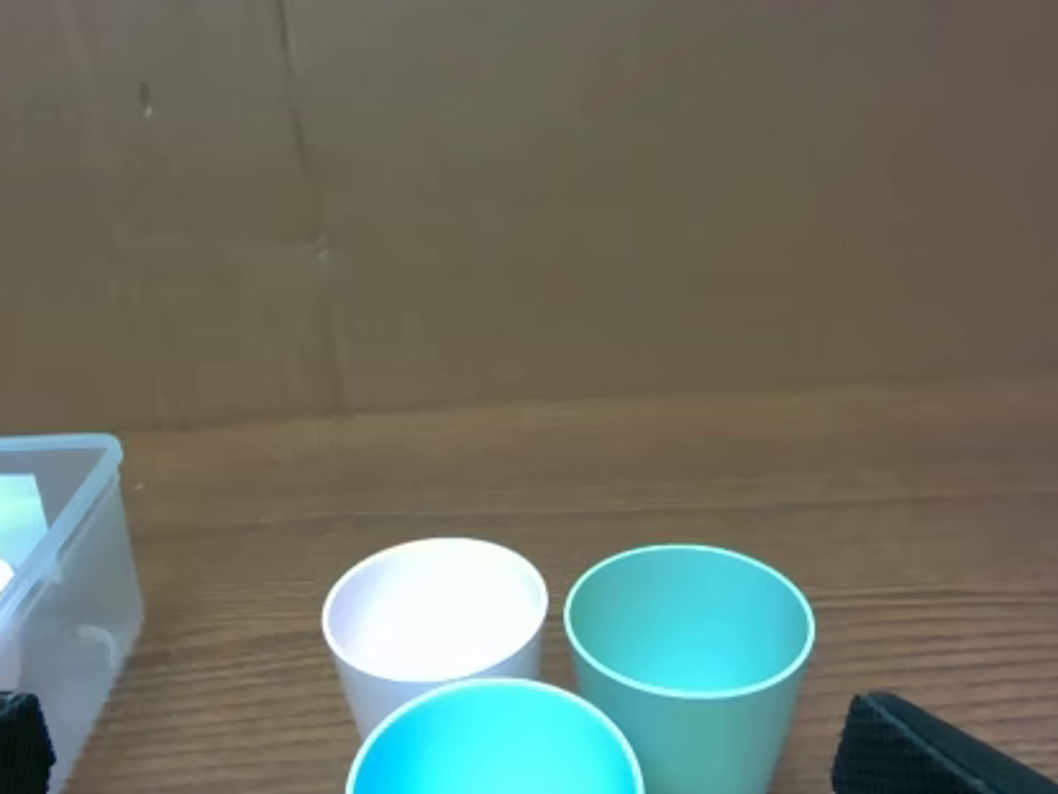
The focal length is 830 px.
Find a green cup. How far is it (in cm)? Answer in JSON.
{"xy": [685, 618], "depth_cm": 30.6}
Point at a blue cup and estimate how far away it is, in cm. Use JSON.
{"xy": [498, 777], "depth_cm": 25.2}
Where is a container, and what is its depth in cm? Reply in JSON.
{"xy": [8, 495], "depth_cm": 40.4}
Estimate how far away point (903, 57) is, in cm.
51.6
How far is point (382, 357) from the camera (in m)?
0.619
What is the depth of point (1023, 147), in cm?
53.5
